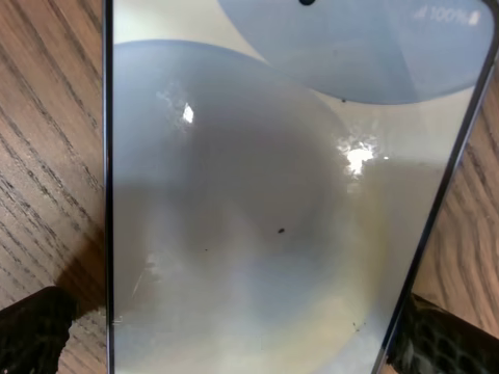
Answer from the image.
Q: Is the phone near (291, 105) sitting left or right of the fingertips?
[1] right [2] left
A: [1]
